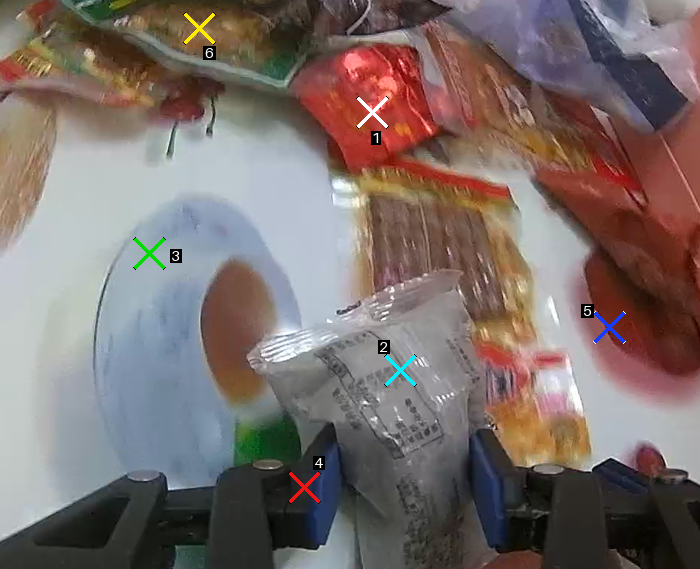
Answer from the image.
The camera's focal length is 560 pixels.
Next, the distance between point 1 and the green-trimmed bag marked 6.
Measured point to point, point 1 and the green-trimmed bag marked 6 are 3.4 in apart.
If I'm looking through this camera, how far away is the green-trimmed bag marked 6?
In this image, the depth of the green-trimmed bag marked 6 is roughly 8.9 in.
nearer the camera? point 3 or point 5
In the comparison between point 3 and point 5, the closer to the camera is point 3.
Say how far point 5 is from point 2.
The distance from point 5 to point 2 is 5.7 in.
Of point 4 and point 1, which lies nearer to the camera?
Of point 4 and point 1, the shallower in depth is point 4.
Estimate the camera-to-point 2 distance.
Point 2 lies at roughly 5.5 in from the camera.
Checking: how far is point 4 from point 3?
The vector from point 4 to point 3 has a length of 4.4 in.
